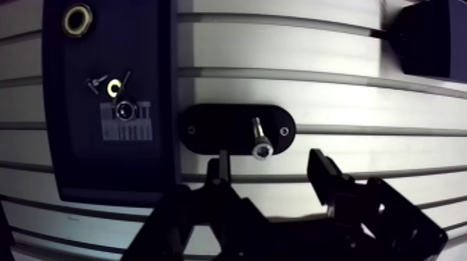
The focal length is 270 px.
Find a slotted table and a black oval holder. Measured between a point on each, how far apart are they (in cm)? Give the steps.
Slotted table: at (278, 49), depth ≈ 22.7 cm
Black oval holder: at (208, 130), depth ≈ 23.0 cm
Difference across the image ≈ 9.5 cm
Depth difference = 23.0 − 22.7 = 0.3 cm
Straight-line distance = √(difference across the image² + depth difference²) = √(9.5² + 0.3²) = 9.5 cm
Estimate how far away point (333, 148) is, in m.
0.249
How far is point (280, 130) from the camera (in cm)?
23.3
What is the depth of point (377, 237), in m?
0.114
